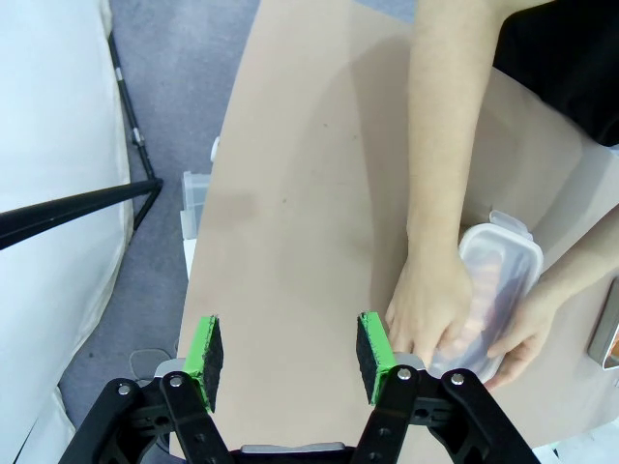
[request] Estimate how far from the lens pixel (446, 255) is. Round it.
[reply] 11 in.
[request] Estimate how far from the lens pixel (248, 237) is. Round it.
[reply] 14 in.
[request] Estimate how far from the lens pixel (309, 365) is. Round it.
[reply] 15 in.
